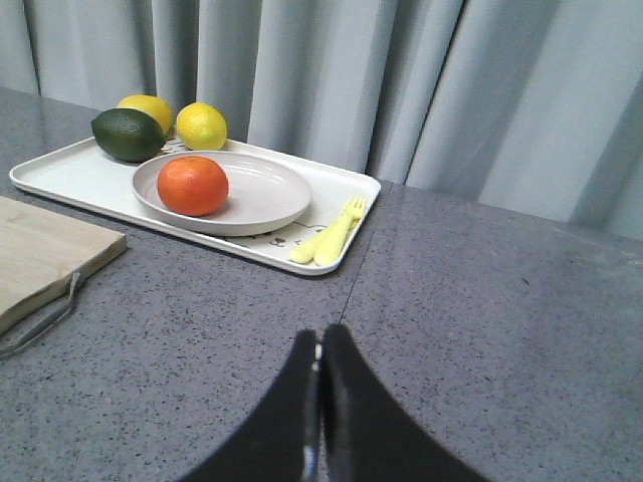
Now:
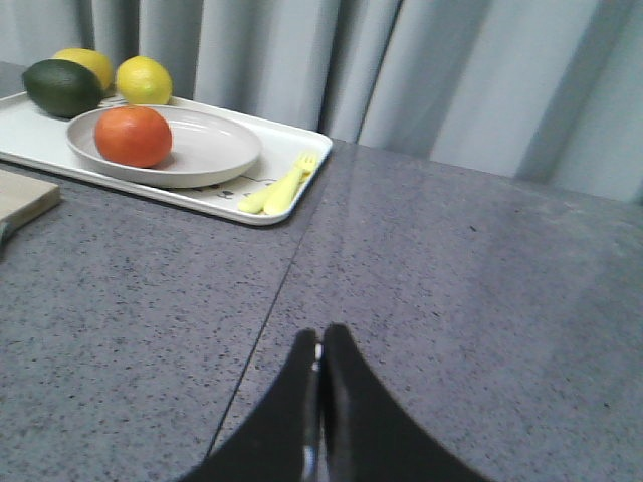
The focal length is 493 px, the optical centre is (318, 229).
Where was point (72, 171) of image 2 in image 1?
[137, 219]
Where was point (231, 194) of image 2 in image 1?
[283, 241]
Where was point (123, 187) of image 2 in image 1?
[182, 235]
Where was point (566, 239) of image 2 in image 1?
[623, 294]
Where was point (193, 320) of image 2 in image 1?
[248, 378]
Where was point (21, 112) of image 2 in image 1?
[90, 157]
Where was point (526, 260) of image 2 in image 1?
[582, 318]
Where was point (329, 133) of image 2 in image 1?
[377, 174]
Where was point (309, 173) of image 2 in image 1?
[358, 219]
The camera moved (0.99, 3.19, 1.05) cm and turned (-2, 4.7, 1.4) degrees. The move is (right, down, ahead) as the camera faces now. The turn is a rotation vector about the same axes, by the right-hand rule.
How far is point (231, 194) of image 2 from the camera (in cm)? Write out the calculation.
In image 1: (283, 241)
Lens distortion: small
With the camera's turn undone = (283, 241) rotated by (2, -4.7, -1.4) degrees = (242, 225)
Parallax in y = 225 − 194 = 31 px
Pixels from centre = 225 − 229 = -4 px
Depth = (focal length × move down − pixels from centre × move ahead) ÷ parallax = (493 × 3.19 − (-4) × 1.05) ÷ 31 = (1572.67 − (-4.2)) ÷ 31 = 1576.87 ÷ 31 = 50.9 cm
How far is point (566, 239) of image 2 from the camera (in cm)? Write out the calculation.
In image 1: (623, 294)
Lens distortion: small
With the camera's turn undone = (623, 294) rotated by (2, -4.7, -1.4) degrees = (570, 267)
Parallax in y = 267 − 239 = 28 px
Pixels from centre = 267 − 229 = 38 px
Depth = (focal length × move down − pixels from centre × move ahead) ÷ parallax = (493 × 3.19 − 38 × 1.05) ÷ 28 = (1572.67 − 39.9) ÷ 28 = 1532.77 ÷ 28 = 54.7 cm
